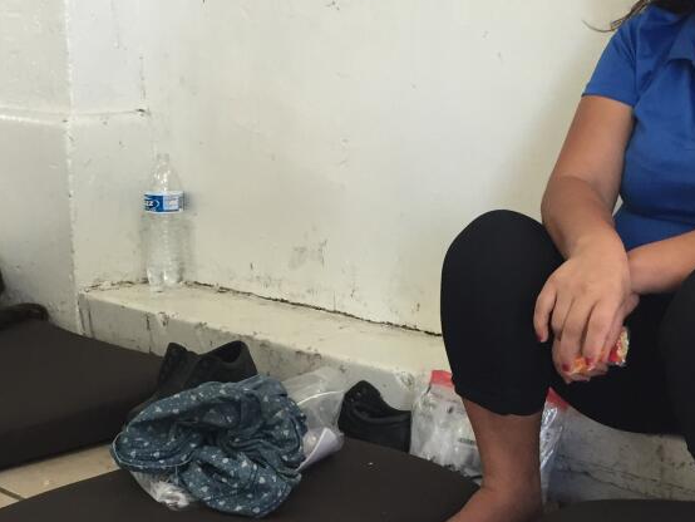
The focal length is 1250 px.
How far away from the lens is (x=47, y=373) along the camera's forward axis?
8.64 ft

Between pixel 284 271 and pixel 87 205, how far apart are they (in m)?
0.52

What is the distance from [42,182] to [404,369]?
1173 millimetres

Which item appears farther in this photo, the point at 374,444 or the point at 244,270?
the point at 244,270

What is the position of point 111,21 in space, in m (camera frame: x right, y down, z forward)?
(-0.56, -0.56, 3.04)

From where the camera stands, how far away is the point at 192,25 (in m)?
2.94

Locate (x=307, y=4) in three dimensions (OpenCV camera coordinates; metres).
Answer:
(-0.08, -0.53, 2.68)

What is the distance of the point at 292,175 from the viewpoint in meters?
2.79

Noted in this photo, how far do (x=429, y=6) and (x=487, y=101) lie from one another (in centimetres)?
22

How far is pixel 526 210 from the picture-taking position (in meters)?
2.37

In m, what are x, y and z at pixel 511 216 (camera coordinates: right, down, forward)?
(0.23, -0.06, 1.79)

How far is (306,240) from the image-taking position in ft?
9.14

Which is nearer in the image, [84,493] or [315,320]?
[84,493]

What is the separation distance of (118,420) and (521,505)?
98cm

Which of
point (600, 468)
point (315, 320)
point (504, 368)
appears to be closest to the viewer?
point (504, 368)

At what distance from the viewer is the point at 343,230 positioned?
2706mm

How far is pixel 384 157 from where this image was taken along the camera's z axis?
259 centimetres

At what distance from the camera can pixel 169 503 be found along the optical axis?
1.95m

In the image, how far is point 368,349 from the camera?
2476 mm

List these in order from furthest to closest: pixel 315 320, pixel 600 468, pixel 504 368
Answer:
pixel 315 320 → pixel 600 468 → pixel 504 368

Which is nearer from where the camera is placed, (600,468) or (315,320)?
(600,468)

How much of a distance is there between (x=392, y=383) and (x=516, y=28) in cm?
69

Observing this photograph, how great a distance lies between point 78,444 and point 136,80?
1007mm
